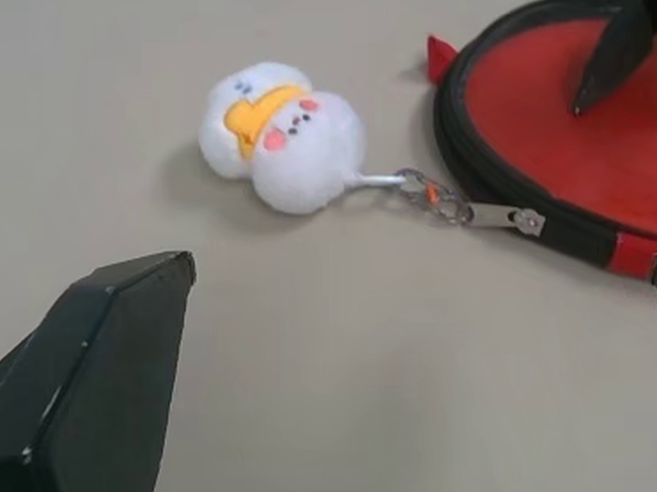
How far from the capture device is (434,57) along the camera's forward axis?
12.57 inches

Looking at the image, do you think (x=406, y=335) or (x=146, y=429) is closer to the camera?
(x=146, y=429)

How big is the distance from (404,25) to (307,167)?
133 millimetres

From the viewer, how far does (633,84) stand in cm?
29.1

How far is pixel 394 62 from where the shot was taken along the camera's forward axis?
33.6 cm

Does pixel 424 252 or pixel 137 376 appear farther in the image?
pixel 424 252

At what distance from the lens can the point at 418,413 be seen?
0.216 m

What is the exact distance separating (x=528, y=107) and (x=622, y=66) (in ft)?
0.137

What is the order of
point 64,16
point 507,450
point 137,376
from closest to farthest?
point 137,376 < point 507,450 < point 64,16

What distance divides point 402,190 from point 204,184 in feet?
0.267

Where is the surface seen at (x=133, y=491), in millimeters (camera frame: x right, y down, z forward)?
(-21, 27, 79)

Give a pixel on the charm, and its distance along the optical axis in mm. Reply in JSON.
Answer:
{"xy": [275, 133], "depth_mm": 258}

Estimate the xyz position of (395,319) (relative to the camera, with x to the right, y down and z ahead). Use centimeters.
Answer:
(2.3, 2.5, 24.1)

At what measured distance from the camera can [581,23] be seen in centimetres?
32.7

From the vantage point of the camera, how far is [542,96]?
0.294m

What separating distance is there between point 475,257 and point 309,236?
6.3cm

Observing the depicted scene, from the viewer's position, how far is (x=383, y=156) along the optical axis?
0.295 m

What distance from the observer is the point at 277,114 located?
0.260m
